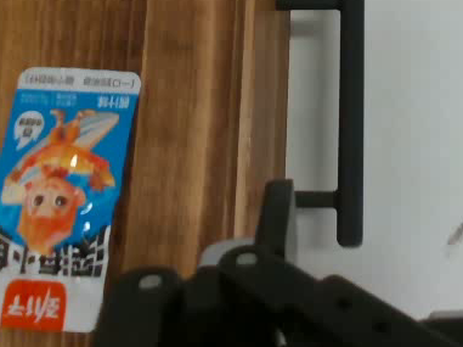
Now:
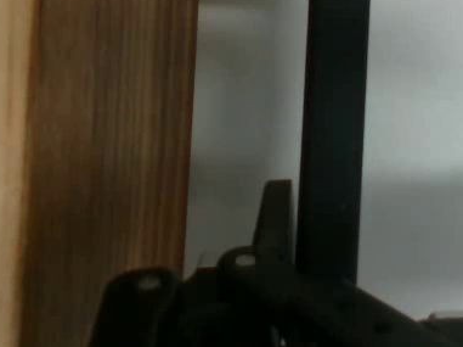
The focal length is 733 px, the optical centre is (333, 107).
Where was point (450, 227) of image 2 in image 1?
out of view
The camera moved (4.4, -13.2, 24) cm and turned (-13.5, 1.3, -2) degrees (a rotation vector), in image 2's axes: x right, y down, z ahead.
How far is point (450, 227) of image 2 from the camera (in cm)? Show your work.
In image 1: out of view, so can't triangulate
Depth: about 23.0 cm
